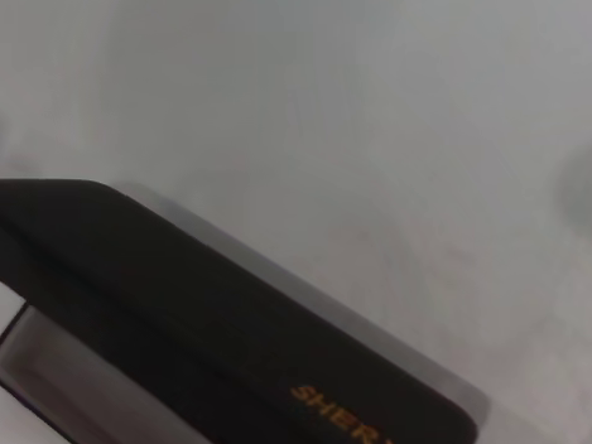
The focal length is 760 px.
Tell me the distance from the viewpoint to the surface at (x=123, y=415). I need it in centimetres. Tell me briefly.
In this image, the depth of the surface at (x=123, y=415) is roughly 27.6 cm.

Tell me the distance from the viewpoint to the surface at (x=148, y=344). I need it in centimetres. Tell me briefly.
In this image, the depth of the surface at (x=148, y=344) is roughly 20.0 cm.

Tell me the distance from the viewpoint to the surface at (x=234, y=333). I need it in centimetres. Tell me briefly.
In this image, the depth of the surface at (x=234, y=333) is roughly 21.0 cm.

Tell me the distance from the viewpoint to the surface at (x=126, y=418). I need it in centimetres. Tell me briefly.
In this image, the depth of the surface at (x=126, y=418) is roughly 27.5 cm.

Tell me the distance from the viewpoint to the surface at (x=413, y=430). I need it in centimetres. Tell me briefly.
In this image, the depth of the surface at (x=413, y=430) is roughly 20.1 cm.

